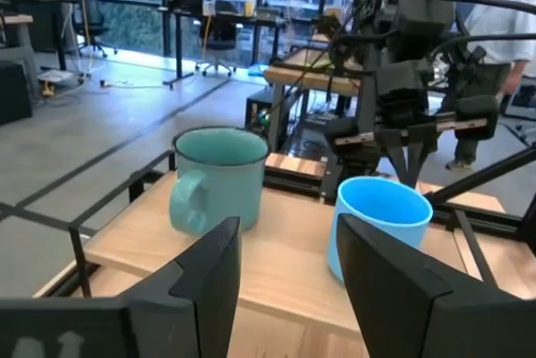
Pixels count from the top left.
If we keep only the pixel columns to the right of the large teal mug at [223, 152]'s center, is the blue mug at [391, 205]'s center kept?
Yes
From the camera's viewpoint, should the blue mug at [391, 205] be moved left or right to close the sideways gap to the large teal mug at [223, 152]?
Left
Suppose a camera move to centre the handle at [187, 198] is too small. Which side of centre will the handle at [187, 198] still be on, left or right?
Left
